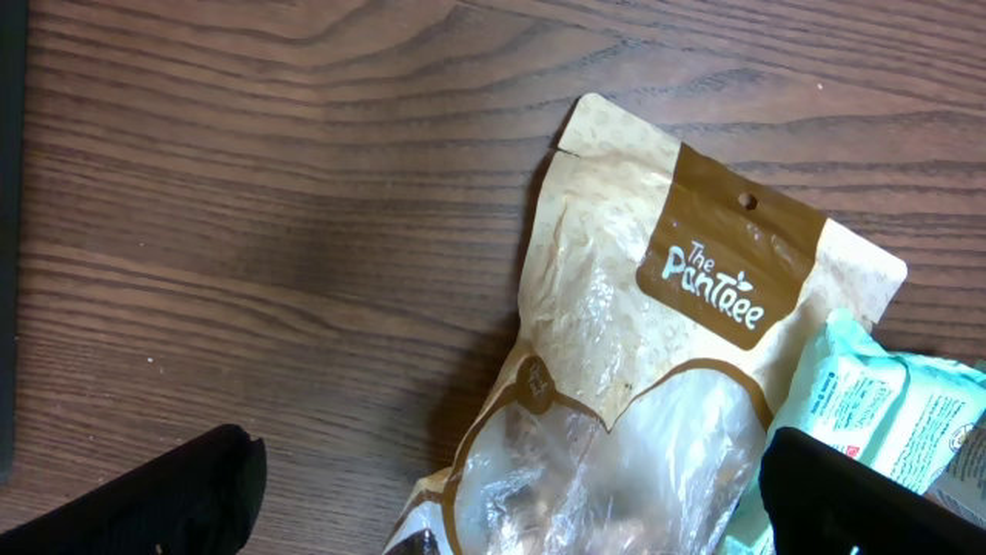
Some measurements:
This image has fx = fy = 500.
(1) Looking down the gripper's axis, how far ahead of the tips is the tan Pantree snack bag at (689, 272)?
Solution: approx. 9.4 centimeters
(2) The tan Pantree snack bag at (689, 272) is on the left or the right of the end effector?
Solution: right
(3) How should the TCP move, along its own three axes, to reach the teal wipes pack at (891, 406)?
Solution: right by 14.6 centimeters, down by 5.0 centimeters, forward by 7.3 centimeters
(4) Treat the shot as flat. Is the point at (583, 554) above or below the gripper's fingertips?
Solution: below
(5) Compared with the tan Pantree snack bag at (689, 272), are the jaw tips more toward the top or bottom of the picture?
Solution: bottom
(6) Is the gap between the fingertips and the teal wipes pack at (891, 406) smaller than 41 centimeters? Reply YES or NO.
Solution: YES
